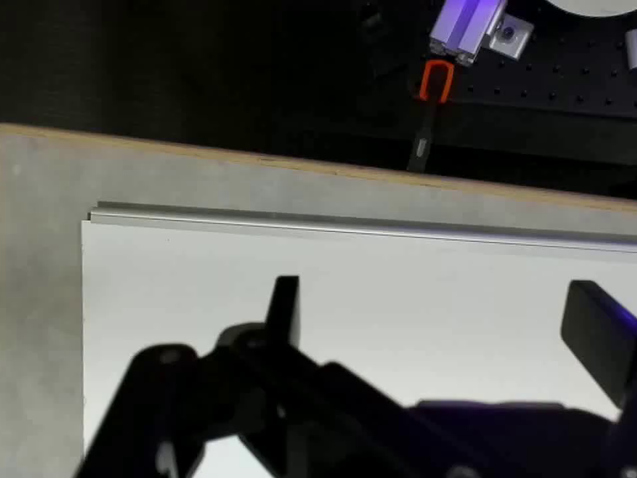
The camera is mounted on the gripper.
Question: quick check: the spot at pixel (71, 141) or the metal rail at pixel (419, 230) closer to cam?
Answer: The metal rail at pixel (419, 230)

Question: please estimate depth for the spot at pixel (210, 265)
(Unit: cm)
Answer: 55cm

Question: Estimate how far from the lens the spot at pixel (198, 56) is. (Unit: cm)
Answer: 126cm

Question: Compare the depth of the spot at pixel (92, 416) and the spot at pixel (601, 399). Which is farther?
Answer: The spot at pixel (92, 416)

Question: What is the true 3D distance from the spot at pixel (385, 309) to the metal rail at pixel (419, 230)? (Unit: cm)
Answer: 9cm

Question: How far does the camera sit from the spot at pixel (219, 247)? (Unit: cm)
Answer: 55cm

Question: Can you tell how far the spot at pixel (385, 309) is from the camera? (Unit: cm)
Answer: 50cm

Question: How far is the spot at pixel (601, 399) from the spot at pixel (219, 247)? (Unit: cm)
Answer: 42cm

